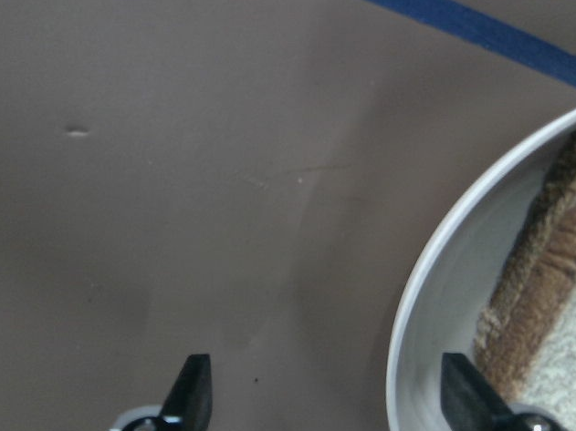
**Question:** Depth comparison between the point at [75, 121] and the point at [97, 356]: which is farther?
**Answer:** The point at [97, 356]

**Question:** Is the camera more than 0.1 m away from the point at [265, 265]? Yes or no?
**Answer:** Yes

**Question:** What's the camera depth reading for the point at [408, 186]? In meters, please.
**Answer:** About 0.158 m

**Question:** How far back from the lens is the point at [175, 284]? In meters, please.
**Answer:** About 0.158 m

